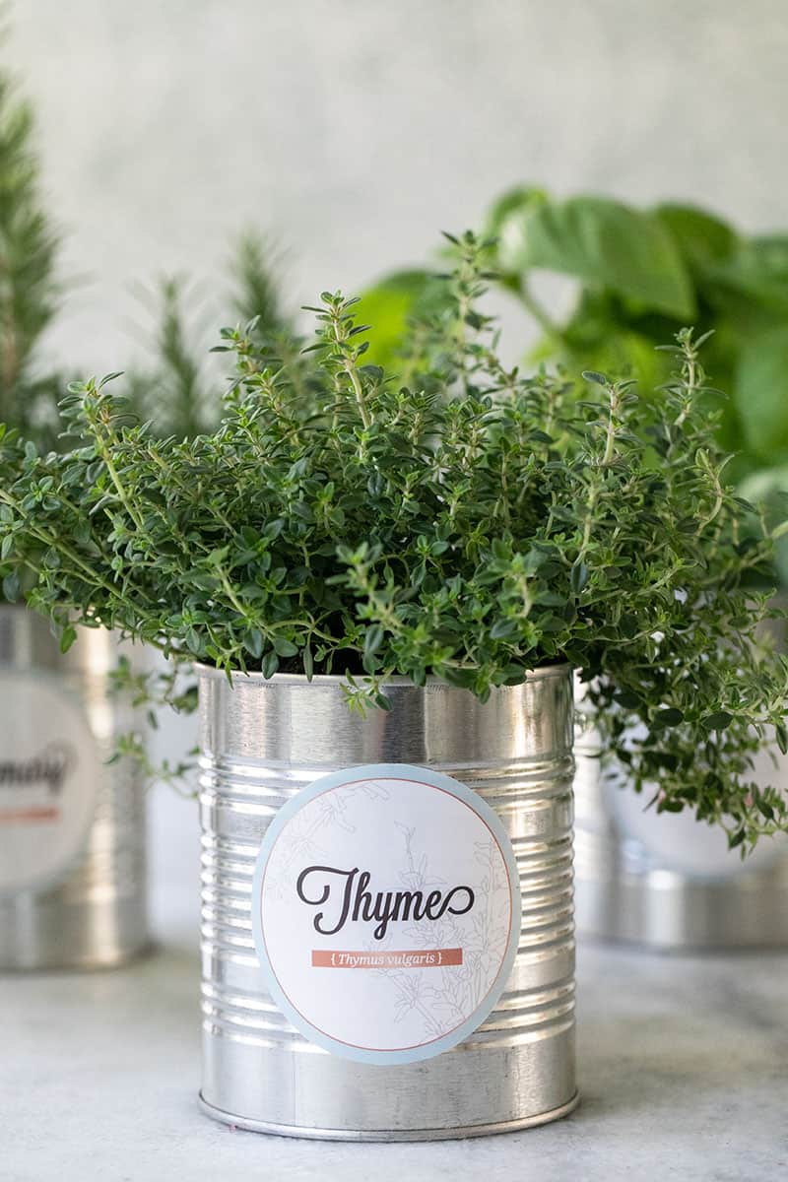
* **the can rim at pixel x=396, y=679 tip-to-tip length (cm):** 9.9
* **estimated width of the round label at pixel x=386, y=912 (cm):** 7.8
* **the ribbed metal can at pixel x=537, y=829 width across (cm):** 9.8
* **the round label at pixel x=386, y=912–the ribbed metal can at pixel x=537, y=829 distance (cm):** 5.0
